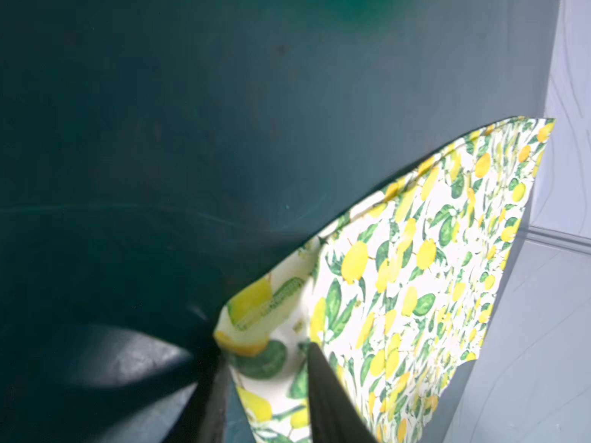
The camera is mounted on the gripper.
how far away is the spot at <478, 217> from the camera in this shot 11 inches
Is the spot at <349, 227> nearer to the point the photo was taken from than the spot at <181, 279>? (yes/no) no
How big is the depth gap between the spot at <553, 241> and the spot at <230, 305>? 24 inches
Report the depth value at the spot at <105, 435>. 3 inches
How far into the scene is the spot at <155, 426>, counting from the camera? 3 inches
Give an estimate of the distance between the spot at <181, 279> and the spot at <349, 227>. 3 inches
